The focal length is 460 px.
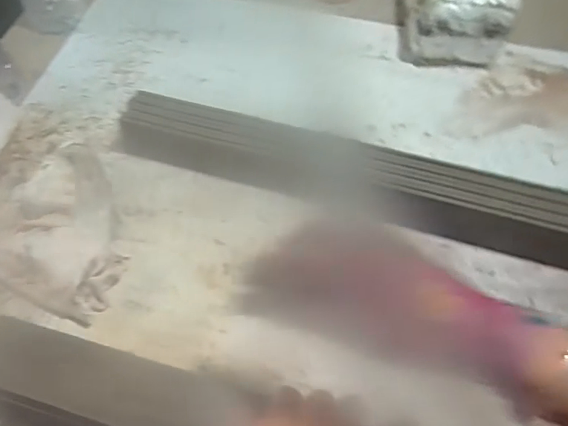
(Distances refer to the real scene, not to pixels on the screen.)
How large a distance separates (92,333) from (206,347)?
0.132 meters

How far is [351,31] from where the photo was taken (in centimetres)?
88.4

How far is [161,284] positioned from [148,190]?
0.145 m

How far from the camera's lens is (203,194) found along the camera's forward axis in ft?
2.053

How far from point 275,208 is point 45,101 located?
1.371ft

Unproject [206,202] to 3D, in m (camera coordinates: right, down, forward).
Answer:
(-0.108, -0.013, 0.619)

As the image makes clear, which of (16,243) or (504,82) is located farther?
(504,82)

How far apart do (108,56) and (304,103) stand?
336 mm

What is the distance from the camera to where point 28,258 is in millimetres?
494

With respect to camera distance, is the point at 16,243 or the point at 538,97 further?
the point at 538,97

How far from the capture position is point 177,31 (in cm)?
83.9

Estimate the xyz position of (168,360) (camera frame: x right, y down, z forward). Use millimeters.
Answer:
(-129, 165, 487)

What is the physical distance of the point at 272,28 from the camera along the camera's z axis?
86.9 cm

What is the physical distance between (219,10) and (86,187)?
48.2 cm

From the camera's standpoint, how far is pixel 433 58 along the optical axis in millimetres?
821

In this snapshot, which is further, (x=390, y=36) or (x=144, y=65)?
(x=390, y=36)

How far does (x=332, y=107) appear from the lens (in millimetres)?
767

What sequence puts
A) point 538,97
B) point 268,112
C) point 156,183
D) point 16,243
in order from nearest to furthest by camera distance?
point 16,243
point 156,183
point 268,112
point 538,97

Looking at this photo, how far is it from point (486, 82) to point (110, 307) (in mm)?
674

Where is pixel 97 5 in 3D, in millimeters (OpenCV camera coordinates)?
(-349, -379, 857)

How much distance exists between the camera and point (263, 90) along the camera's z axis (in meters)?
0.781

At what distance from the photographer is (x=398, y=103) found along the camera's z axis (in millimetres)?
780

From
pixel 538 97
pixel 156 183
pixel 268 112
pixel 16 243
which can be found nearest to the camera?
pixel 16 243
